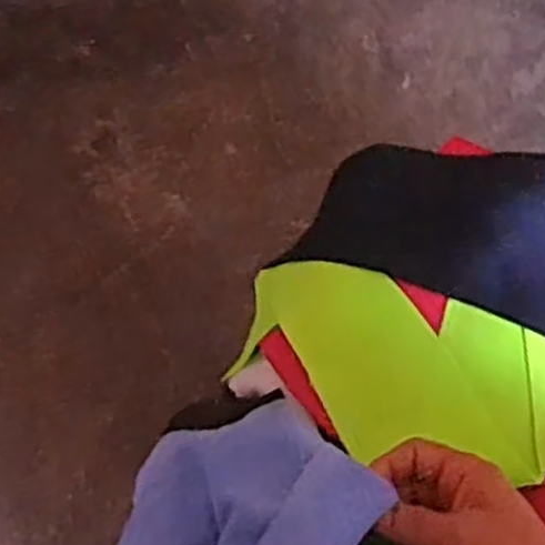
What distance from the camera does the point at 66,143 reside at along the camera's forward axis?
1.22 m

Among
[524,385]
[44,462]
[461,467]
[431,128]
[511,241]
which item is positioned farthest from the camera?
[431,128]

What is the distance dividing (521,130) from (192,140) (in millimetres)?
456

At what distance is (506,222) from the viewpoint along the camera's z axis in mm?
602

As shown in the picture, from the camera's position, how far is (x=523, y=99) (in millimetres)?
1166

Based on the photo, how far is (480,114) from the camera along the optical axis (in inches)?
45.65

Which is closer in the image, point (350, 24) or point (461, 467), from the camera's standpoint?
point (461, 467)

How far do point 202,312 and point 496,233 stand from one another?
0.55 meters

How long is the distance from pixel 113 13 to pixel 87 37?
0.06 metres

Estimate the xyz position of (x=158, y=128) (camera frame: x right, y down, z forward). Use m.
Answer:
(-0.160, -0.204, 1.212)

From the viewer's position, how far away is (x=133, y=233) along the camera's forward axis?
1136 mm

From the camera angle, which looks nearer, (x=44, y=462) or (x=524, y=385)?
(x=524, y=385)

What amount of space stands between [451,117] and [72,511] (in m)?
0.69

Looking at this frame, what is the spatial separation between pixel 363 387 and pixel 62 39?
966mm

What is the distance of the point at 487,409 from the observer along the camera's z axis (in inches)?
21.25

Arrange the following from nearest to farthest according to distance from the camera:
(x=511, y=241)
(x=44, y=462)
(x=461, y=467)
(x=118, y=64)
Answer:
(x=461, y=467) < (x=511, y=241) < (x=44, y=462) < (x=118, y=64)

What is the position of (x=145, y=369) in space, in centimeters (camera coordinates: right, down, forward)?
(-15.2, 11.6, 106.5)

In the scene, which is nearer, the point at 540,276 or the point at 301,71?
the point at 540,276

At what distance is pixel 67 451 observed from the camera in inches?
40.32

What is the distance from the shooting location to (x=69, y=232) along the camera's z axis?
45.08 inches

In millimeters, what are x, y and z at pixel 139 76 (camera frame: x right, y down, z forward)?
(-195, -290, 1264)

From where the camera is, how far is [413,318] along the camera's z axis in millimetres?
570

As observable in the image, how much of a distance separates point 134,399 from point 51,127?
42.7 centimetres
